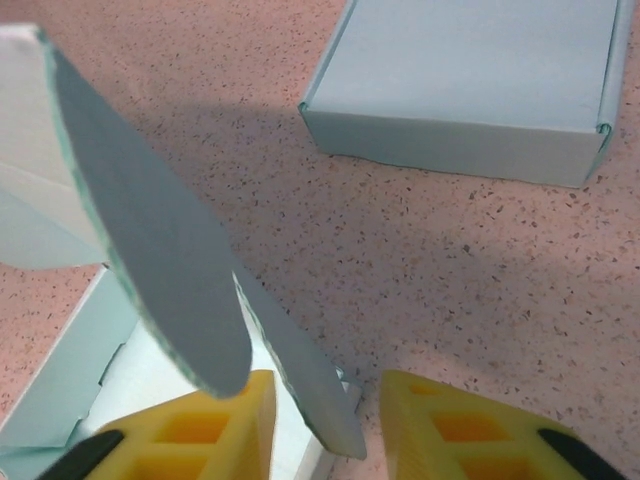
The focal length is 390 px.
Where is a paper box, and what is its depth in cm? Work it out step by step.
Pixel: (501, 89)
Endpoints: (321, 60), (619, 95)
Apparent span = sqrt((619 - 321)**2 + (95 - 60)**2) = 300 px
Physical span ~ 15.1 cm
Distance = focal length * physical span / apparent span = 390 * 15.1 / 300 = 19.6 cm
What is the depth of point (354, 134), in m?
0.224
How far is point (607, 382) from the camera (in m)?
0.160
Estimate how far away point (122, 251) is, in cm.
4.7
